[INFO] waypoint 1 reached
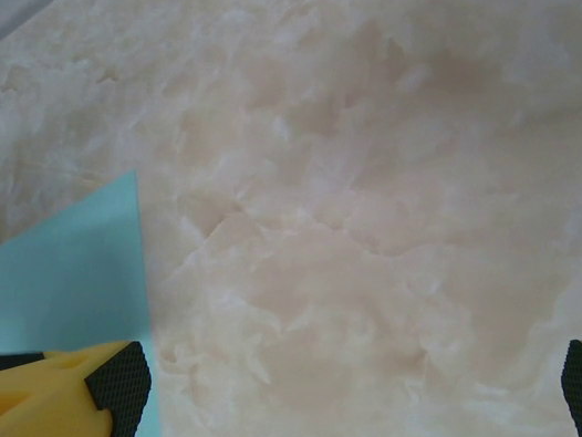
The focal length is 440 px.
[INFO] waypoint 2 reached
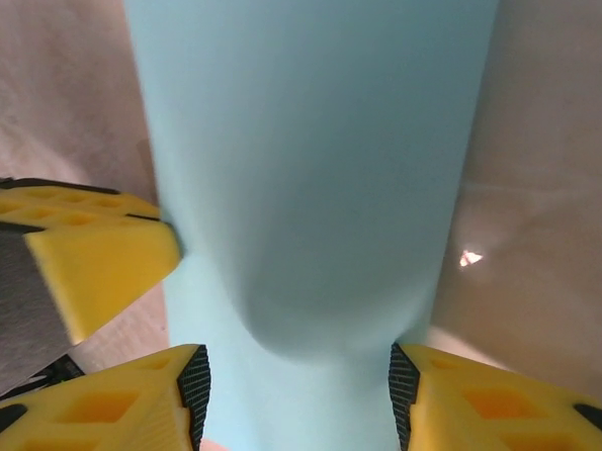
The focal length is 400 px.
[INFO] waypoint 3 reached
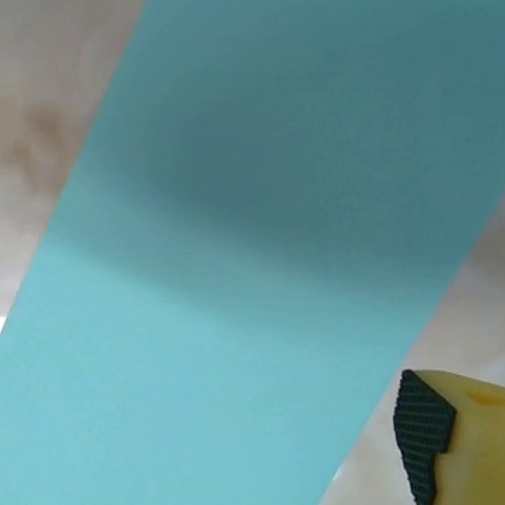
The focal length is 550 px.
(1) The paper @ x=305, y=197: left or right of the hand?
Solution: right
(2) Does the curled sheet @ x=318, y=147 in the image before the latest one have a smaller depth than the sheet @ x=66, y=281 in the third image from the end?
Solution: Yes.
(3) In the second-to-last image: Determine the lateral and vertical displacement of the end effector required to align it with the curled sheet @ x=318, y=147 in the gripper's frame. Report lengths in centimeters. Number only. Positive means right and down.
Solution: [0.5, -4.3]
